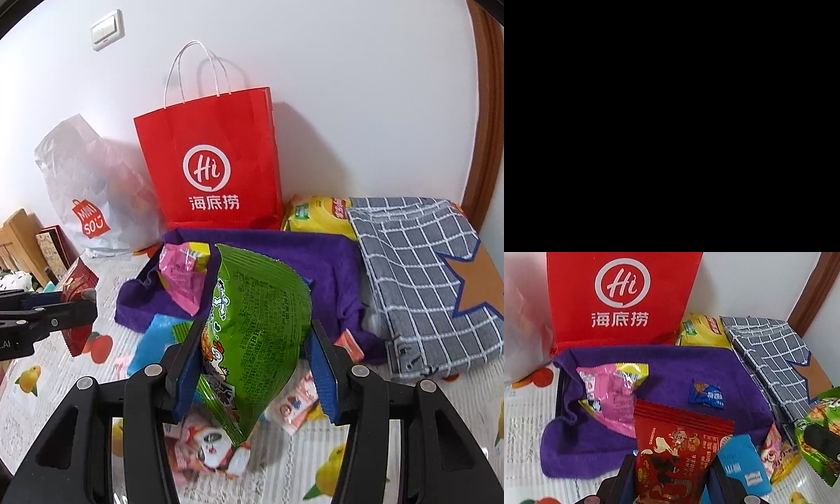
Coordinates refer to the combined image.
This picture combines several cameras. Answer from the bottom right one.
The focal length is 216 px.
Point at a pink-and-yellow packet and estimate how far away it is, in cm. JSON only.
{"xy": [609, 394], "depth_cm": 26.5}
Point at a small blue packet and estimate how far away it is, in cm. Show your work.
Pixel: (707, 396)
Opposite edges: (690, 392), (722, 398)
Span in pixels = √((722 - 690)² + (398 - 392)²) = 33 px
Physical span ≈ 5.8 cm
Depth = focal length × physical span / span in pixels = 216 × 5.8 / 33 = 38.0 cm
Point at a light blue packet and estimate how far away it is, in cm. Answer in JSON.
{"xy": [742, 467], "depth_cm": 23.6}
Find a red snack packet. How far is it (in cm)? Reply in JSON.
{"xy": [678, 463], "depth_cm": 10.2}
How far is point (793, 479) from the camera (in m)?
0.305
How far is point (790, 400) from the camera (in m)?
0.370
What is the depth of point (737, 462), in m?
0.239
